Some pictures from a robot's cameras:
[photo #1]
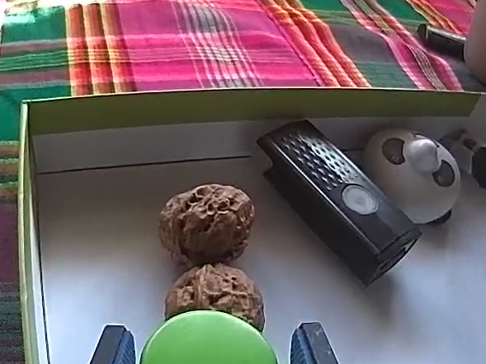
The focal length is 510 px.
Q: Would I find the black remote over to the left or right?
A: right
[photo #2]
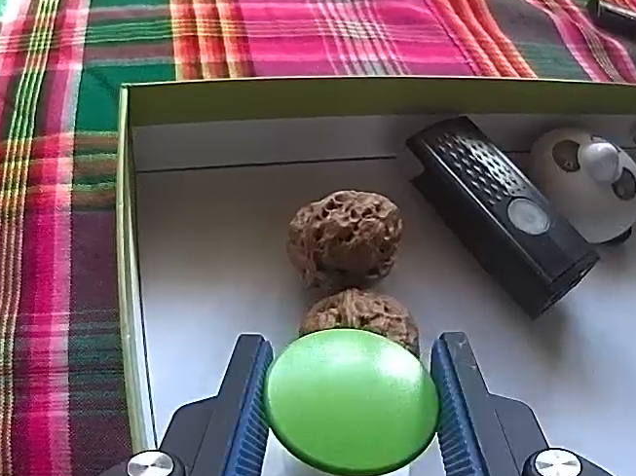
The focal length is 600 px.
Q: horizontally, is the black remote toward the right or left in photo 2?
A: right
